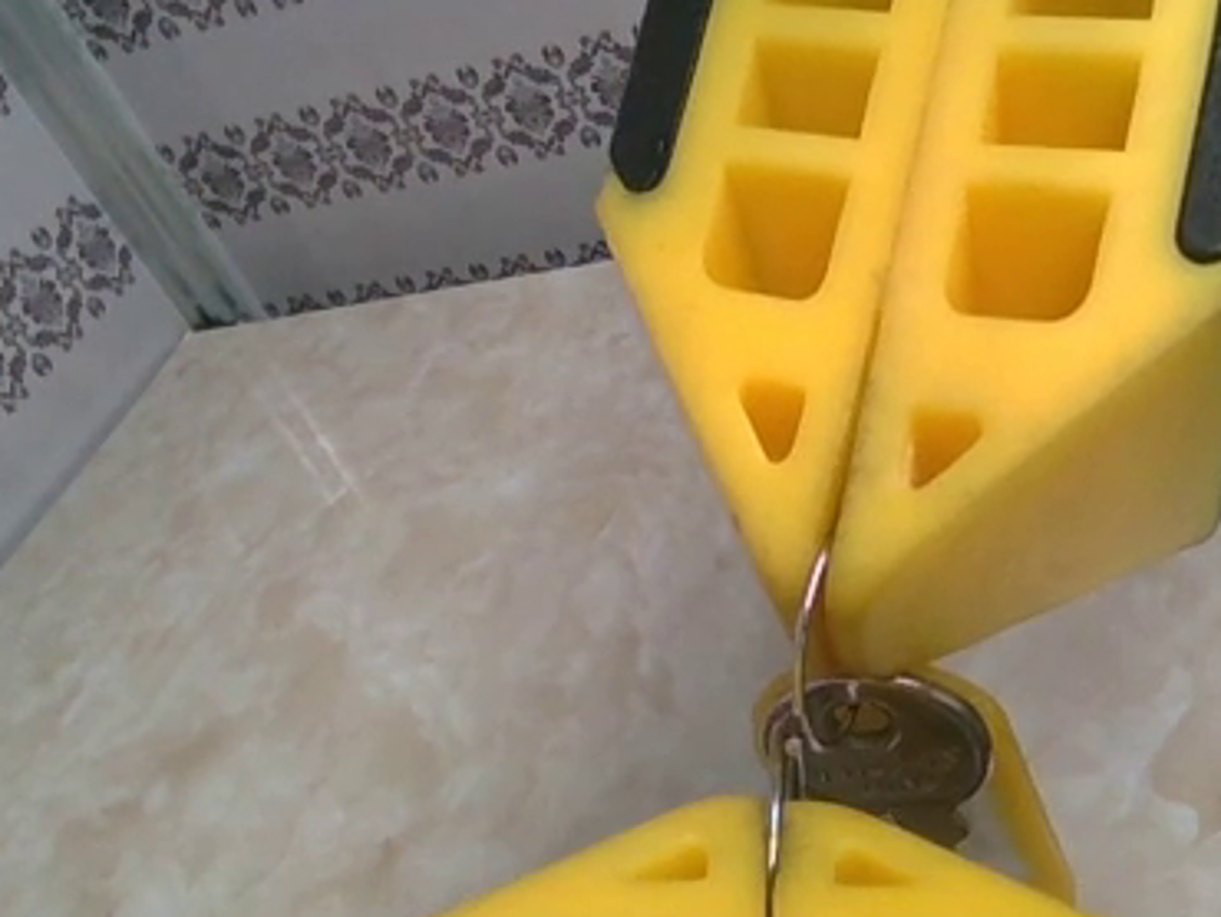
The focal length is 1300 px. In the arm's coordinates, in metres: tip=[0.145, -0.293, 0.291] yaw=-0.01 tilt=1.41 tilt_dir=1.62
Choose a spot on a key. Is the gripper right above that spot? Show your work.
Key: pixel (879, 750)
Going straight down, the gripper lands: below the picture
Error right in the picture ≈ 0.007 m
Error up in the picture ≈ 0.015 m
Picture right, in the arm's axes = (cos(yaw), sin(yaw)) = (cos(-0.01), sin(-0.01)) = (1.000, -0.010)
Picture up, in the arm's axes = (-sin(yaw), cos(yaw)) = (0.010, 1.000)
Move = error right × picture right + error up × picture up = 0.007 × (1.000, -0.010) + 0.015 × (0.010, 1.000) = (0.007, 0.015) m
Target = tip + move = (0.145, -0.293) + (0.007, 0.015) = (0.152, -0.278) m
Distance to move = √(0.007² + 0.015²) = 0.017 m
Lined up (within 0.02 m)? 0.017 < 0.02, so yes
